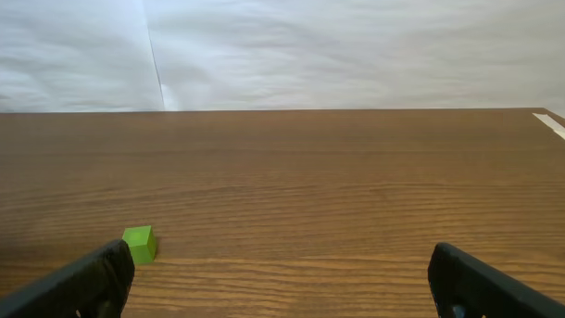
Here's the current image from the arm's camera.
depth of pixel <35, 24>
53.9 centimetres
Work out how far pixel <63, 263> is from the camera's viewpoint.
30.1 centimetres
What's the distance to pixel <424, 79> from the camera position?
59.9 centimetres
Tell me the distance from the viewpoint to pixel <304, 96>.
61.7 centimetres
Calculate the distance from pixel <424, 79> to pixel <495, 119>.
15.9 centimetres
What's the depth of pixel <225, 26> in this frame?
54.3 centimetres
How far is pixel <35, 24> from pixel <322, 137>?
55.1 centimetres
